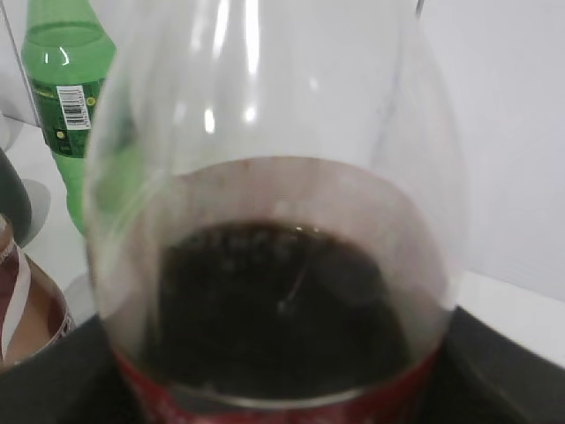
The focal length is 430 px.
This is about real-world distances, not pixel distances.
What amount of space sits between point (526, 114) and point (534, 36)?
4.8cm

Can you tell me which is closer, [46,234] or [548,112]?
[548,112]

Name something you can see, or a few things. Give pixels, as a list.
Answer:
- bottle (274, 301)

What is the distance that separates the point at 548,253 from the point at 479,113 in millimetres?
114

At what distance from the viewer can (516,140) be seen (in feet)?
0.94

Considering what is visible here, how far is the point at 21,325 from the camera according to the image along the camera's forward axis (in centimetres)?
20.3

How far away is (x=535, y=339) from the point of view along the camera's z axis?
0.29 meters

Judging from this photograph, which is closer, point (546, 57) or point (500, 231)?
point (546, 57)

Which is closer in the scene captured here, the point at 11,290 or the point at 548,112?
the point at 11,290

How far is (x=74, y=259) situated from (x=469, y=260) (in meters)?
0.31

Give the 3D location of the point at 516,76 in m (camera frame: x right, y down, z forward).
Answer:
(0.143, -0.073, 0.269)

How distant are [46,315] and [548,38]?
310 millimetres

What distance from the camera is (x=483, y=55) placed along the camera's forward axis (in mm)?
273

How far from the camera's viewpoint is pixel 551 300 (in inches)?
12.44

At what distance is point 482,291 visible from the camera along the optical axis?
0.32m

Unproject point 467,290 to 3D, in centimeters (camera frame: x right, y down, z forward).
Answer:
(13.5, 7.0, 32.2)

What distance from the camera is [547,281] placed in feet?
1.05

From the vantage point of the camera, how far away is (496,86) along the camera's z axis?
0.28 metres
